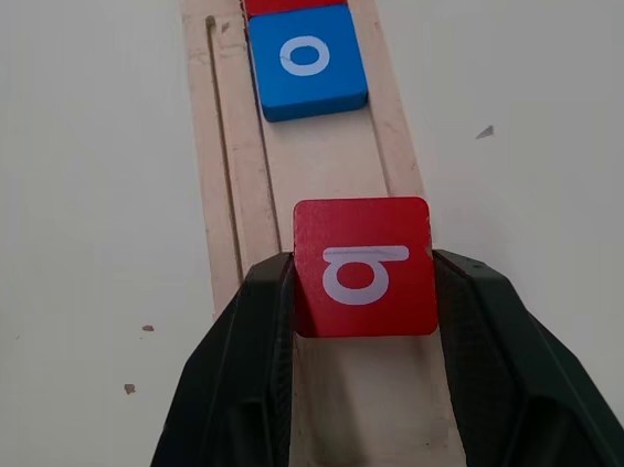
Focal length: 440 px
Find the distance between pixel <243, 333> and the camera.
It's roughly 6.9 centimeters from the lens.
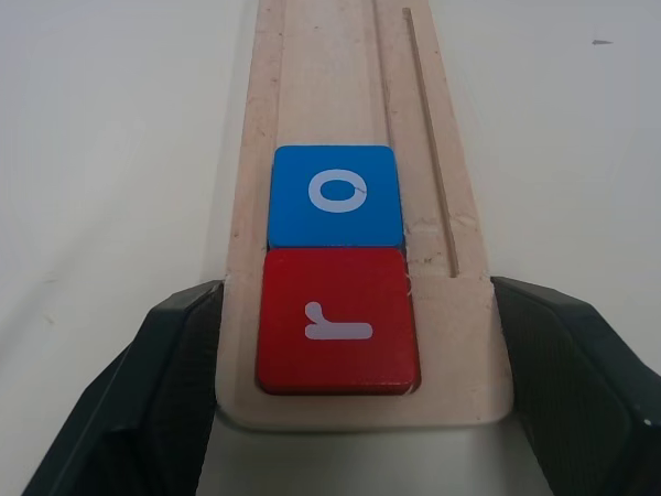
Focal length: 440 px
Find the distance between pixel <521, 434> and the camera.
It's roughly 8.7 centimeters from the lens.
